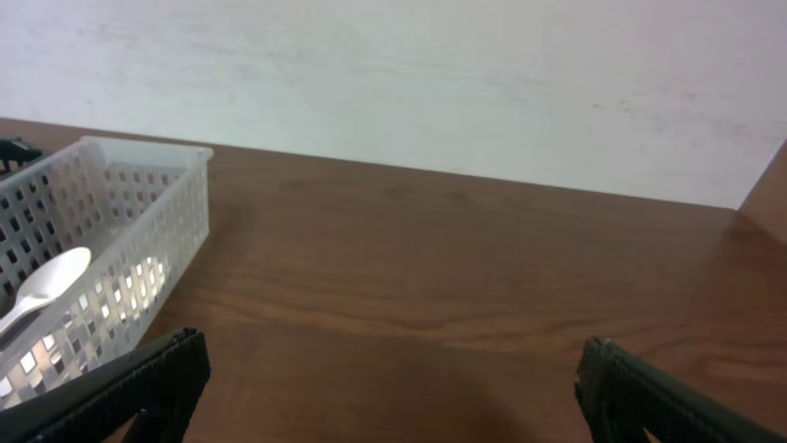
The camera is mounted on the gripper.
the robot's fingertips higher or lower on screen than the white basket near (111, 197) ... Lower.
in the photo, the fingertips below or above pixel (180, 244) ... Below.
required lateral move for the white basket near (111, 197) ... Left.
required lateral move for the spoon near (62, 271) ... Left.
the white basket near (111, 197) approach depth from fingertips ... 12 in.
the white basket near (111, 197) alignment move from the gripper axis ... Left 11 in, then down 3 in.
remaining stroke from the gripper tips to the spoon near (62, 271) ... 8 in.
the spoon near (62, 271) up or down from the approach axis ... Down.
